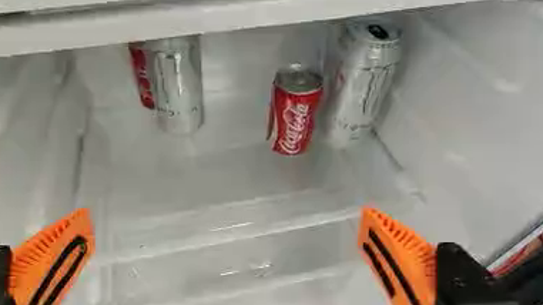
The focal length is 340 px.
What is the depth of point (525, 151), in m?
0.262
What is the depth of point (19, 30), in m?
0.169
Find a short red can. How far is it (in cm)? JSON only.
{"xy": [295, 117], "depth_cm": 38.5}
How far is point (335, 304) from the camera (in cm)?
66.1
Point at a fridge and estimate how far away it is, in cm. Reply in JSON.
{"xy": [510, 57], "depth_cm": 25.9}
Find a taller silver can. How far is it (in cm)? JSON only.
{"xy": [362, 89], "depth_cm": 36.6}
